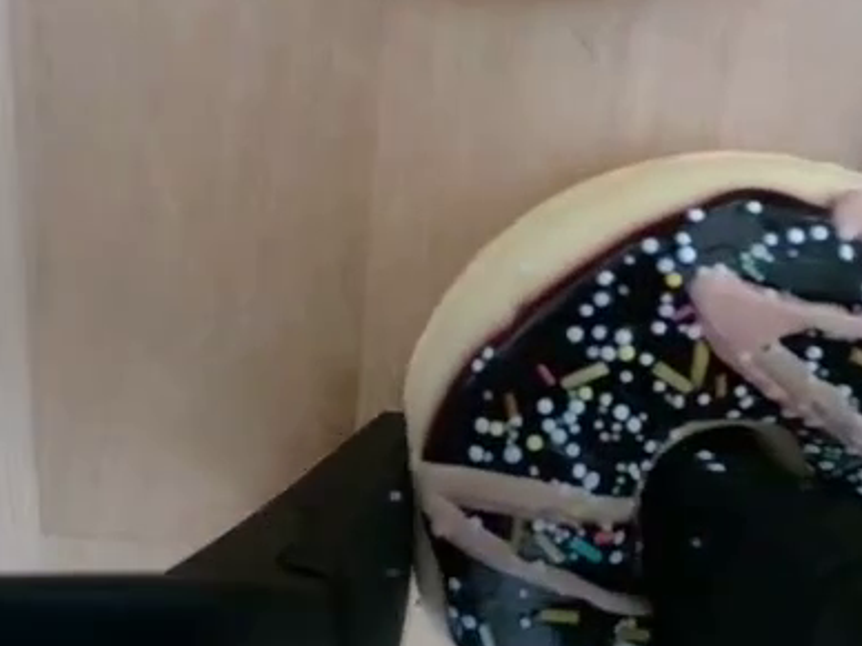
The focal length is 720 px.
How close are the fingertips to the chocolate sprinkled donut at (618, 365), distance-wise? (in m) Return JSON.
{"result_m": 0.037}
